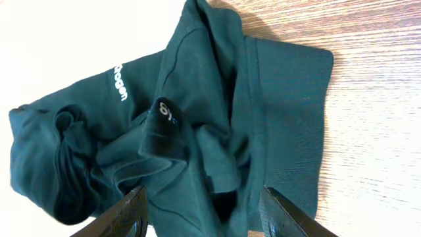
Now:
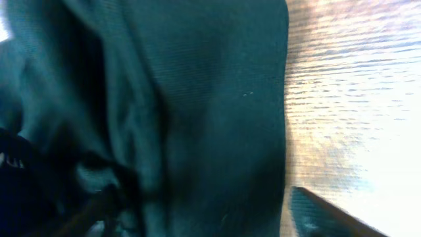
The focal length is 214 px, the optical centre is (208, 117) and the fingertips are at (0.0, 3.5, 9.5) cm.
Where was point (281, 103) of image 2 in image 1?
[323, 105]
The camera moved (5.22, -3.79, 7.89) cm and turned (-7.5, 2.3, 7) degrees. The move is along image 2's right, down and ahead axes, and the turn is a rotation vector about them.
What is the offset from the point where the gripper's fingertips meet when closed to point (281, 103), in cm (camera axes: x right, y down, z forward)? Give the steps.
Same point in image 1: (323, 105)
Lens distortion: small
Corrected for the turn = (323, 105) rotated by (7.5, -2.3, -7) degrees = (310, 64)
Disparity in y = 64 − 103 = -39 px
Pixels from centre = 64 − 117 = -53 px
Depth = (focal length × move down − pixels from centre × move ahead) ÷ disparity = (214 × (-3.79) − (-53) × 7.89) ÷ (-39) = (-811.06 − (-418.17)) ÷ (-39) = -392.89 ÷ (-39) = 10.1 cm
Right of the camera = (x − centre x) × depth ÷ focal length = (281 − 208) × 10.1 ÷ 214 = 3.4 cm
Down from the camera = (y − centre y) × depth ÷ focal length = (103 − 117) × 10.1 ÷ 214 = -0.7 cm
From the fingertips = (right, down, depth) − fingertips = (3.4, -0.7, 10.1) − (0.0, 3.5, 9.5) = (3.4, -4.2, 0.6) cm
If I closed now, would that point be between the fingertips? no
